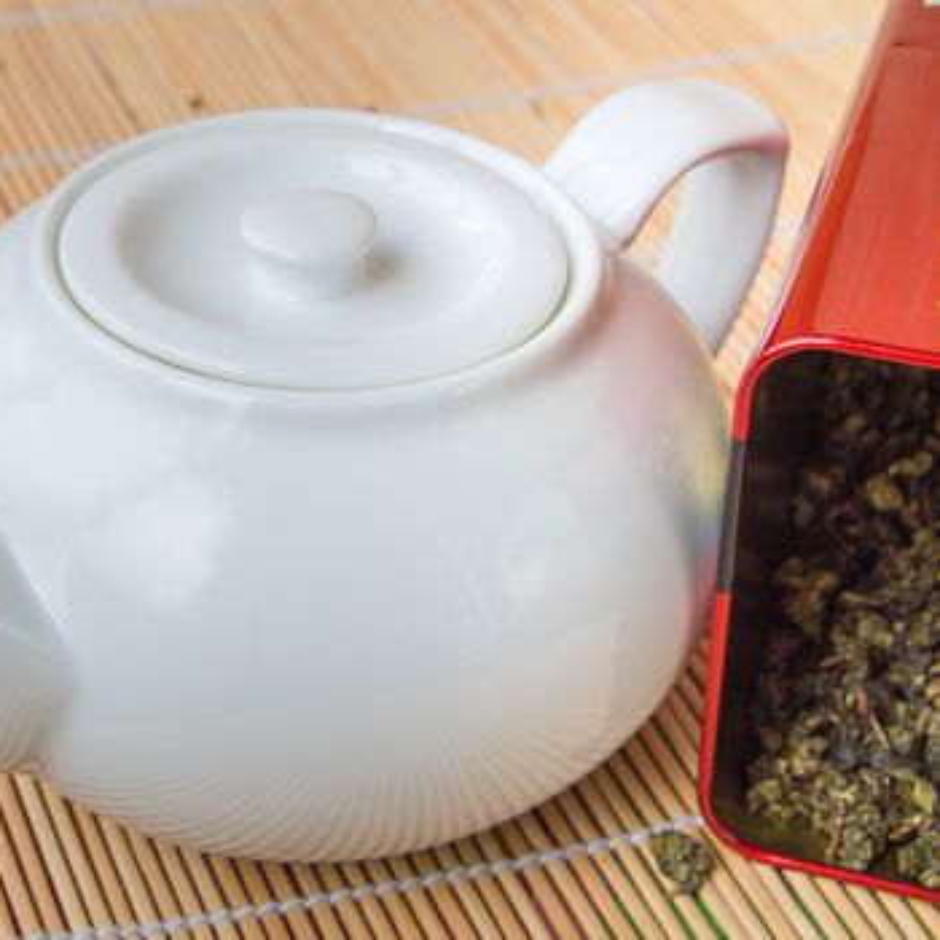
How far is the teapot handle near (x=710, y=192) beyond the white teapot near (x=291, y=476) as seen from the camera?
The teapot handle near (x=710, y=192) sits 9.3 cm further back.
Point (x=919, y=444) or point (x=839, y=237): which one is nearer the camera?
Should be point (x=839, y=237).
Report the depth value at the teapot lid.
42.0 cm or so.
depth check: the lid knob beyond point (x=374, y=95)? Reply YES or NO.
NO
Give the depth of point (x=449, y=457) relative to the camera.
It's about 40.9 cm away.
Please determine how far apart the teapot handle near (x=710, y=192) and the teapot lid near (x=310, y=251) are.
Straight line: 11.3 cm.
